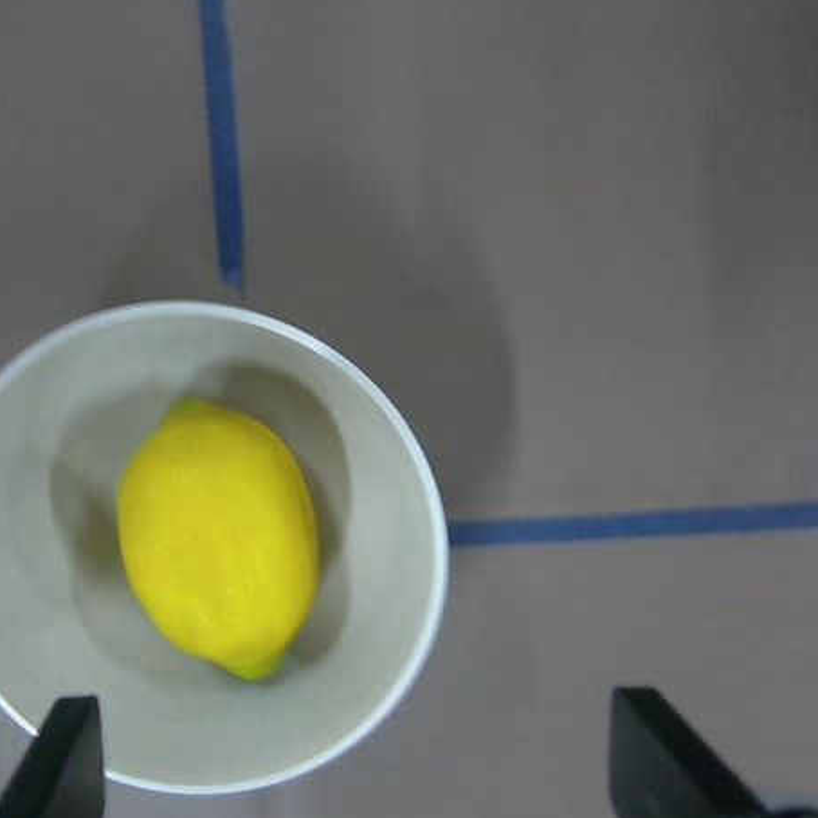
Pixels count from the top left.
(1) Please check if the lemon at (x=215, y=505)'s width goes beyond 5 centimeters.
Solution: Yes.
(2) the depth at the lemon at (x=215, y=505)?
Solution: ~254 millimeters.
